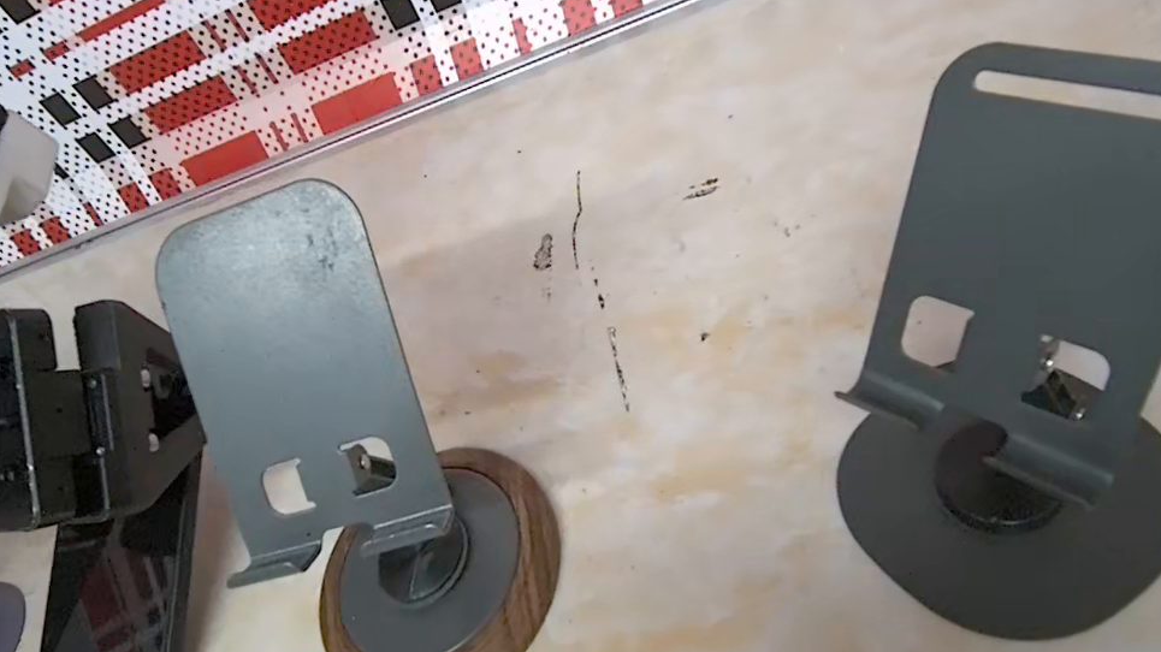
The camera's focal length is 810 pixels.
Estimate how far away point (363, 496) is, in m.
0.237
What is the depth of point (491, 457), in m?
0.307
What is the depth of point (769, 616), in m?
0.239
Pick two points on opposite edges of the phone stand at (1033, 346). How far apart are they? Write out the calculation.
True size: about 13.7 cm
Edge pixels: (986, 633), (1081, 54)
Apparent size = sqrt((1081 - 986)^2 + (633 - 54)^2) = 587 px
